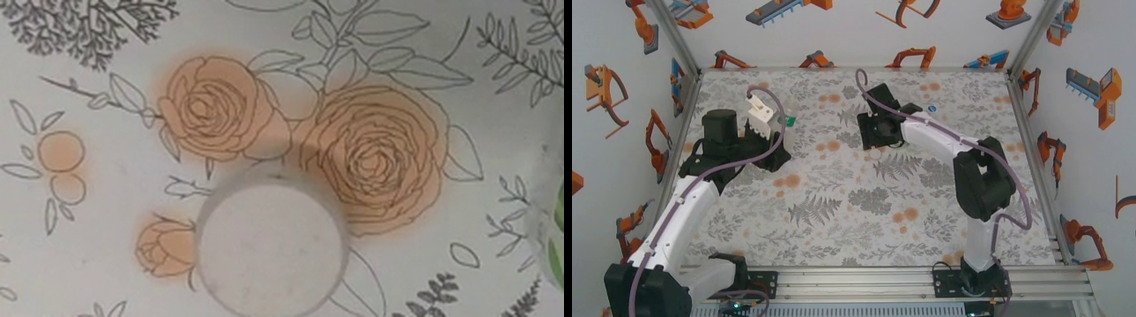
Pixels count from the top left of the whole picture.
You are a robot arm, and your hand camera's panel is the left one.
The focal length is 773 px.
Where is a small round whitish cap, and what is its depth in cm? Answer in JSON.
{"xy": [271, 249], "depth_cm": 19.5}
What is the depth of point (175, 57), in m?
0.194
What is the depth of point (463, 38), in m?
0.184
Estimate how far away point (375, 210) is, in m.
0.200
